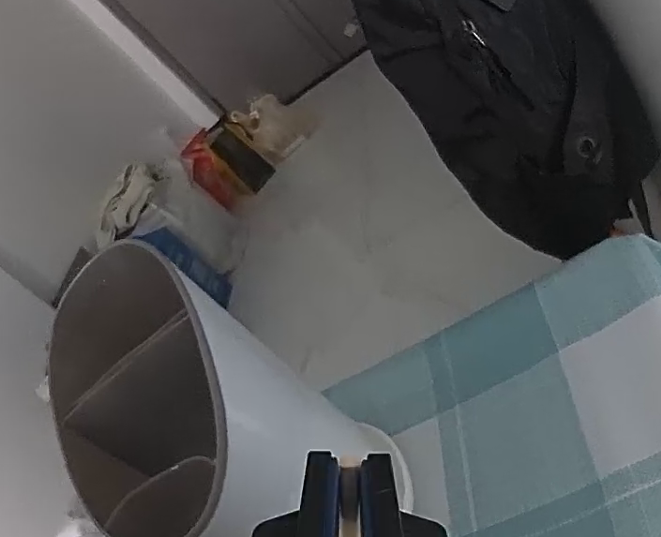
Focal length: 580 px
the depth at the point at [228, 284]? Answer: 162.3 cm
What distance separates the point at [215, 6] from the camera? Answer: 228.0 cm
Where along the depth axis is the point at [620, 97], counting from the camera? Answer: 38.1 cm
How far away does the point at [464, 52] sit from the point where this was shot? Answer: 36.0 cm
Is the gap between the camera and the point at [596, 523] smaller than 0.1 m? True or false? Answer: False
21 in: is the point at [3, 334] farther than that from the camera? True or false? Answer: True
